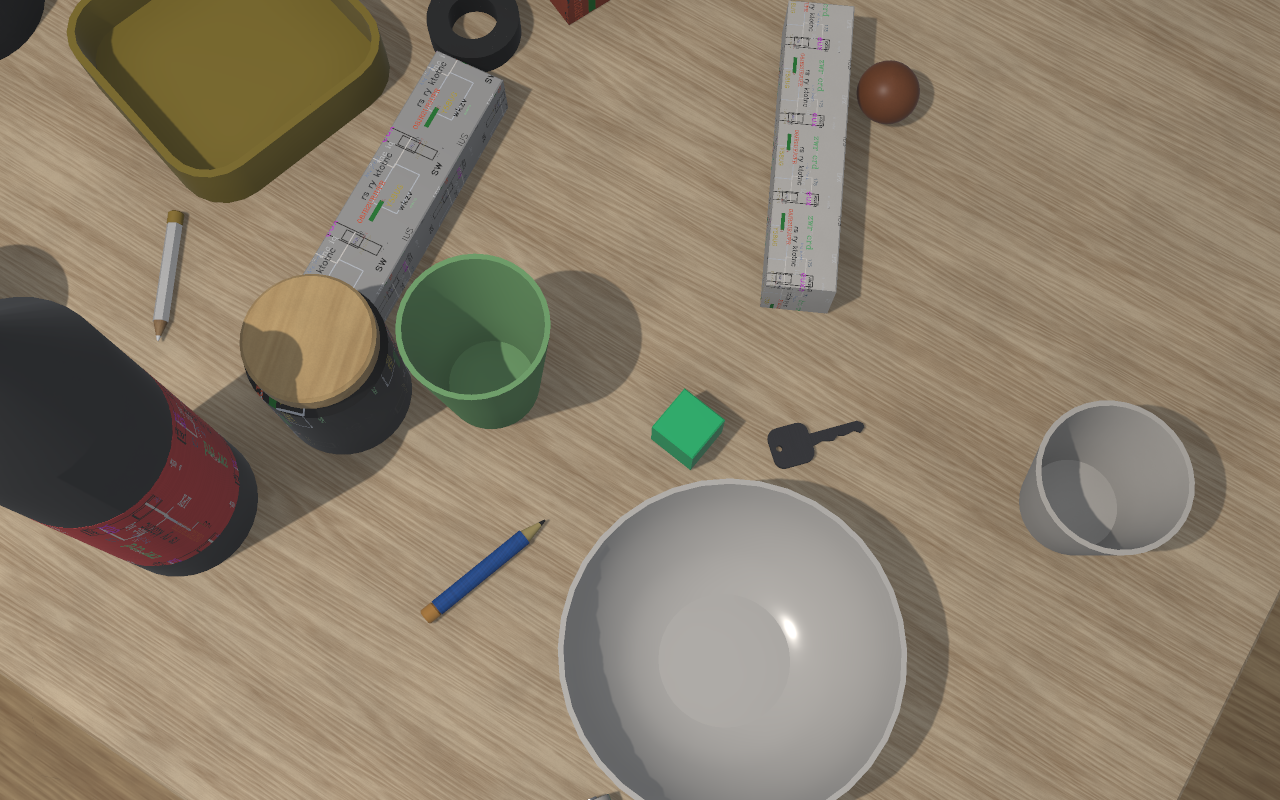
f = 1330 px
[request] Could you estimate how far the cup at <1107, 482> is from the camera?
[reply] 796 mm
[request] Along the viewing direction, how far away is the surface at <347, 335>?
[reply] 707 mm
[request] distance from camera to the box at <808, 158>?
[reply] 814 mm
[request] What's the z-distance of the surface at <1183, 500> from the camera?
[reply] 722 mm
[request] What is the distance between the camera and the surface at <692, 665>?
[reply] 764 mm
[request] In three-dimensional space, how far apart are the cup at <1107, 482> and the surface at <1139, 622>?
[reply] 84 mm
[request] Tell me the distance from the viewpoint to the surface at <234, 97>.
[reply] 863 mm
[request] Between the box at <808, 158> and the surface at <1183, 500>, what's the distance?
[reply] 294 mm
